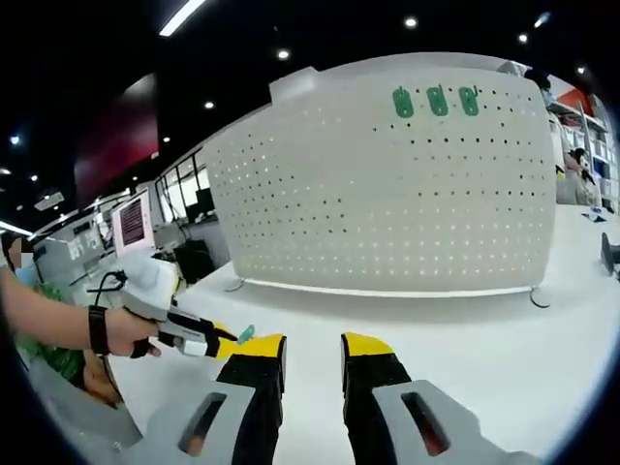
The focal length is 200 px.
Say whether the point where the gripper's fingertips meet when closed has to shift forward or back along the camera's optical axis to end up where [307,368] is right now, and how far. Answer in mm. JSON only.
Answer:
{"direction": "forward", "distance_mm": 105}

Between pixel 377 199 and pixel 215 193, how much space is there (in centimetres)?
37.7

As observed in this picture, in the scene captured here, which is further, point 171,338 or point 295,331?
point 295,331

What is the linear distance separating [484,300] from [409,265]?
16.1 cm

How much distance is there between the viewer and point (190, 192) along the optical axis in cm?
484.9

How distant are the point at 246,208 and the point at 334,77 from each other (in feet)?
9.511

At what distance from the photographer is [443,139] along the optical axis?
22.1cm

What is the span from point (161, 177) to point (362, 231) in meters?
7.007

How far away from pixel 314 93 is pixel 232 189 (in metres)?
0.267

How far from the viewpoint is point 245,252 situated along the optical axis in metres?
0.477

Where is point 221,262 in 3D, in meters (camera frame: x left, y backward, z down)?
(1.115, -2.302, 0.276)

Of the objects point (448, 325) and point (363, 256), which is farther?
point (363, 256)

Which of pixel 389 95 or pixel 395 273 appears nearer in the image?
pixel 389 95

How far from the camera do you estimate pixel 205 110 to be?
3043 mm

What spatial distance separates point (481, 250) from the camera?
0.805 feet

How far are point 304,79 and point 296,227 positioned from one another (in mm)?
2815

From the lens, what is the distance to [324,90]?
0.265 metres

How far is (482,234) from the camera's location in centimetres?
23.8

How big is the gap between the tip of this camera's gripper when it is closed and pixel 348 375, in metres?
0.060

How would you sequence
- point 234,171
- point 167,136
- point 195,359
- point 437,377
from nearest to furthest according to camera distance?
point 437,377
point 195,359
point 234,171
point 167,136

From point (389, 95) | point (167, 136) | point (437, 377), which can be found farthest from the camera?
point (167, 136)

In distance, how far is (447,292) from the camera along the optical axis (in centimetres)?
29.5

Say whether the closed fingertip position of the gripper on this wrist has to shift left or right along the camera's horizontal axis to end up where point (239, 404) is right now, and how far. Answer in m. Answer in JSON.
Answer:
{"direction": "left", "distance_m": 0.034}

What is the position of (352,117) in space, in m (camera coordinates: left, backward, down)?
(-0.059, -0.267, -0.184)

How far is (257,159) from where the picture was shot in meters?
0.367

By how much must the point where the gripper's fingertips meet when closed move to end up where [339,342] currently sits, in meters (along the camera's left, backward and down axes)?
(-0.027, -0.142, 0.095)

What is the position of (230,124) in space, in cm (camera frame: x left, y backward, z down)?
(175.2, -356.9, -242.1)
